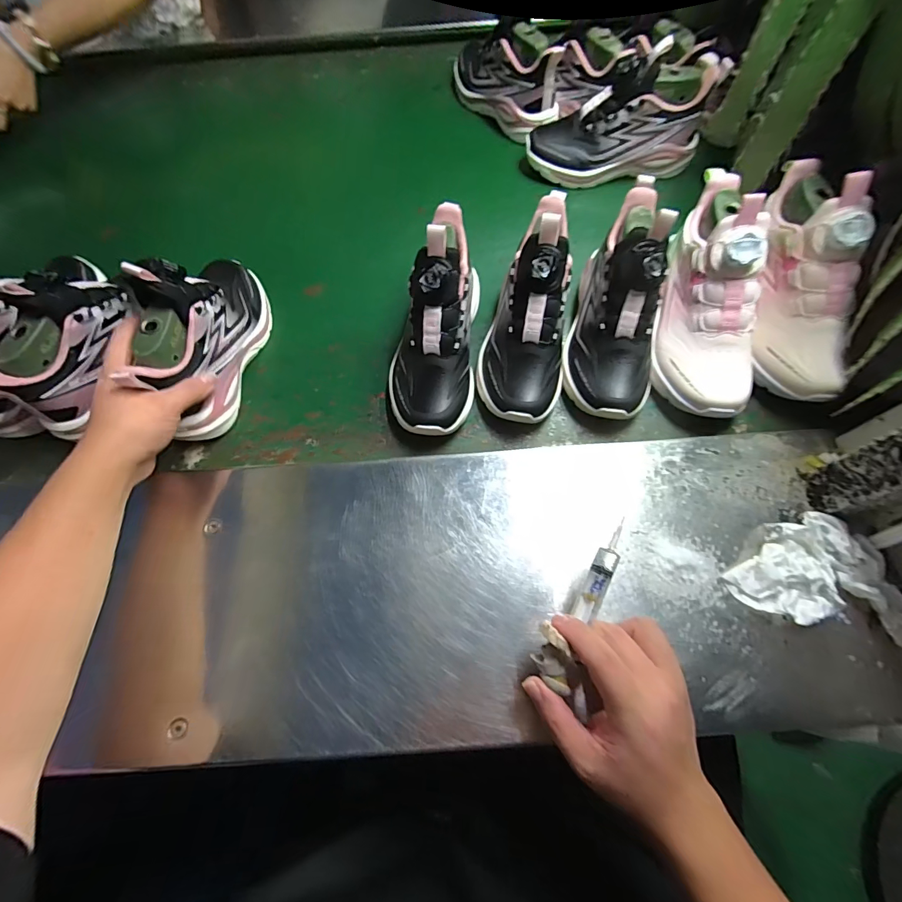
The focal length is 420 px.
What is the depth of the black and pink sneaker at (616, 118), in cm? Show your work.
Edge pixels: (556, 185), (729, 63)
Actual size parallel to the image plane ≈ 27.2 cm
Size in the image = √((729 - 556)² + (185 - 63)²) = 212 px
Depth = focal length · actual size / size in the image = 420 · 27.2 / 212 = 53.9 cm
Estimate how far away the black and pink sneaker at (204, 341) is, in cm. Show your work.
Edge pixels: (215, 260), (215, 439)
Actual size parallel to the image plane ≈ 17.6 cm
Size in the image = 439 - 260 = 179 px
Depth = focal length · actual size / size in the image = 420 · 17.6 / 179 = 41.3 cm
